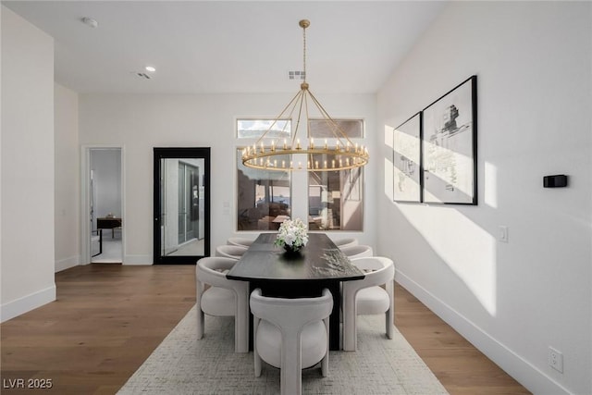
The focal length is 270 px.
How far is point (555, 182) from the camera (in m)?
1.63
